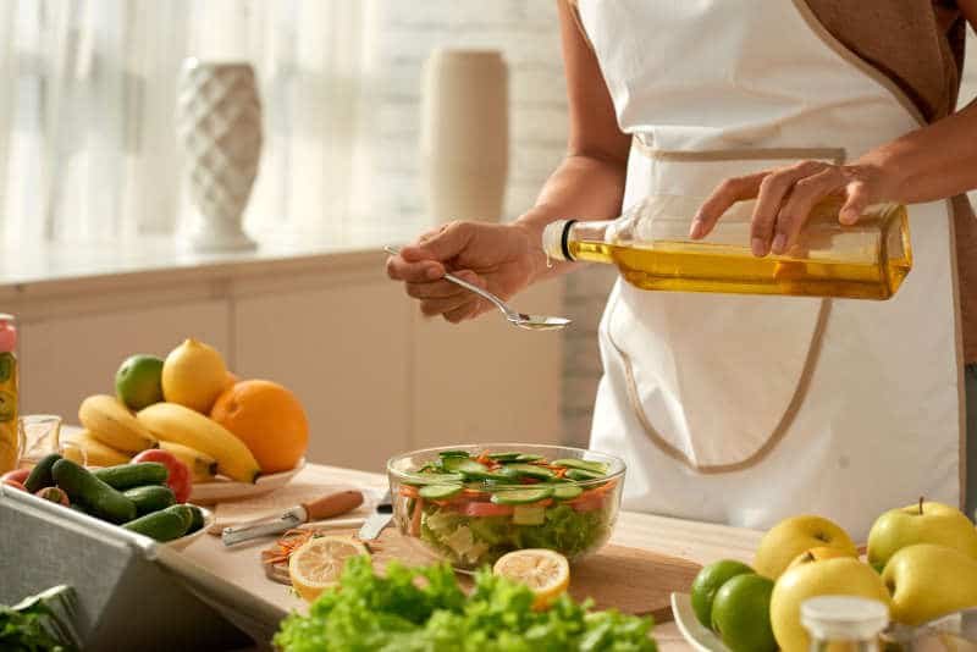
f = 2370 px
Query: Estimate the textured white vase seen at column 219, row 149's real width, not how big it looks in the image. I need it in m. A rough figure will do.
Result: 0.12
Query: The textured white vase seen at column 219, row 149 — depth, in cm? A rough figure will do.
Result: 367
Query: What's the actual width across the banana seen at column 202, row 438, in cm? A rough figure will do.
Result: 3
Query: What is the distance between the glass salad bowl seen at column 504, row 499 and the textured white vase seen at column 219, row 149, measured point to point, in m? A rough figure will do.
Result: 1.89
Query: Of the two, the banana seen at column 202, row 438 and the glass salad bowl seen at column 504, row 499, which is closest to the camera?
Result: glass salad bowl
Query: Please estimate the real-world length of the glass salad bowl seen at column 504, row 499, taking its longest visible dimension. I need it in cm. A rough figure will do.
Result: 18
